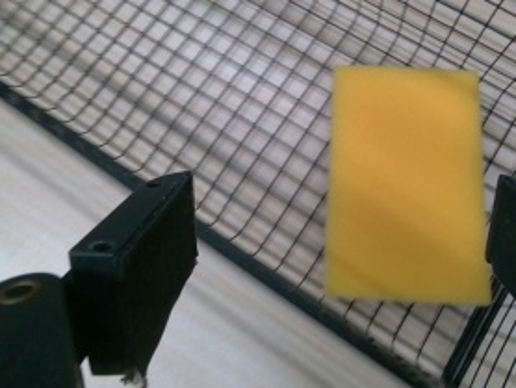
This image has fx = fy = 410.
how big is the yellow sponge at x=405, y=253 lengthwise
I need it in cm. Just the number. 10
Who's farther from the camera here, the yellow sponge at x=405, y=253 or the basket at x=162, y=49? basket
Teleop here, how wide is the yellow sponge at x=405, y=253 so I can set the jaws in cm? Just the number. 7
